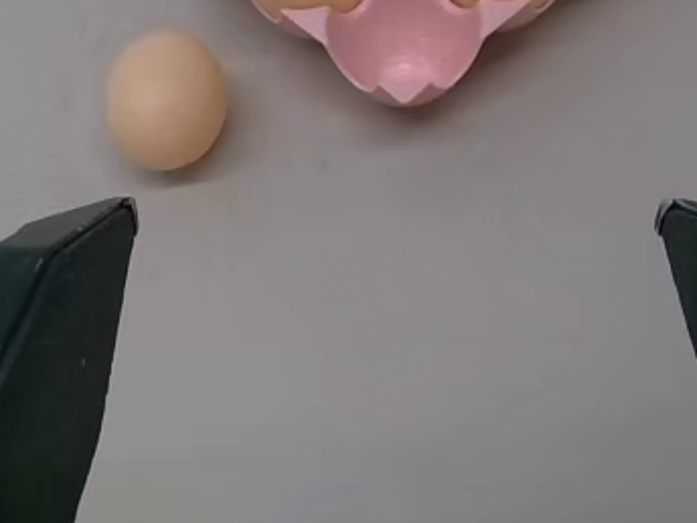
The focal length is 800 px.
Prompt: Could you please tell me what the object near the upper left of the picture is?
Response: A brown egg

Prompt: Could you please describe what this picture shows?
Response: A brown egg lies on a plain grey surface near a pink holder with cups that is partly out of view, with dark gripper fingers at the left and right edges.

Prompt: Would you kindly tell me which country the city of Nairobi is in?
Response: Kenya

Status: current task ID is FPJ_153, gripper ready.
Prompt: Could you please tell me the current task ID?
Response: FPJ_153

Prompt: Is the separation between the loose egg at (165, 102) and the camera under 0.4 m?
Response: Yes

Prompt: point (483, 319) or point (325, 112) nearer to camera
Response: Point (483, 319)

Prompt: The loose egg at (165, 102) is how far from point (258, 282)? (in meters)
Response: 0.059 m

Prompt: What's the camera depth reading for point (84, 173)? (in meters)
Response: 0.252 m

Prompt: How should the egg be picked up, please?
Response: Grip it gently and evenly, since its shell can crack easily.

